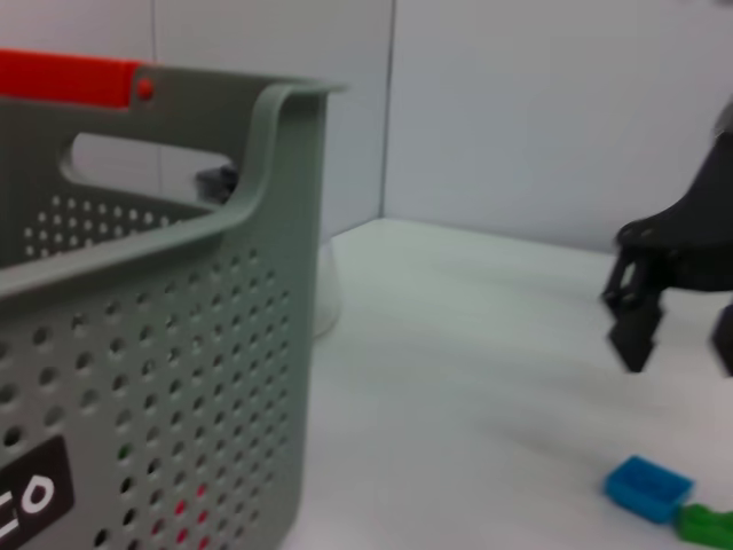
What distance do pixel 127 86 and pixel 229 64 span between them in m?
0.264

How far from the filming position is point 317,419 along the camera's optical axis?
404mm

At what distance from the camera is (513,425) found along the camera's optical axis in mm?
410

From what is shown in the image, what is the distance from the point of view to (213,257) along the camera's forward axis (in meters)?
0.206

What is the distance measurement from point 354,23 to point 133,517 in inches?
25.87

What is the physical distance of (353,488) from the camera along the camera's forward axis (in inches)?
13.54

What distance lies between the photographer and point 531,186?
80.9 cm

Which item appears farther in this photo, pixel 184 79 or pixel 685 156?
pixel 685 156

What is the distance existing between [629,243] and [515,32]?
1.657 feet

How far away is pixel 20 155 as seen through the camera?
0.370 meters

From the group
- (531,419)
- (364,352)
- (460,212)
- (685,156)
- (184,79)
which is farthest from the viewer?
(460,212)

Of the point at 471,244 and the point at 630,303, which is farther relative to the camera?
the point at 471,244

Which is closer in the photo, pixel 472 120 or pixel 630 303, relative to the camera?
pixel 630 303

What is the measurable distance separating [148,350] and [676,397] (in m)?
0.383

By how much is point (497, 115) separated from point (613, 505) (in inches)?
21.68

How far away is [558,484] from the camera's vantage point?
357mm

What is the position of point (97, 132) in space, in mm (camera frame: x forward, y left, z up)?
(350, 130, 74)

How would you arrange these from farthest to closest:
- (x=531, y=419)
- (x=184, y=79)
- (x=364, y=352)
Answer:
(x=364, y=352) > (x=531, y=419) > (x=184, y=79)

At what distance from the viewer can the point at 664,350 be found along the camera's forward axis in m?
0.533

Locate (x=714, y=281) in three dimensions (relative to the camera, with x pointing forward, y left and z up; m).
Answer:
(0.315, -0.159, -0.001)

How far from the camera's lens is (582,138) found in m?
0.771

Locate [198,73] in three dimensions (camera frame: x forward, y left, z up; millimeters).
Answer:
(313, 71, 92)

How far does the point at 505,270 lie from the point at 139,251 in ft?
1.878
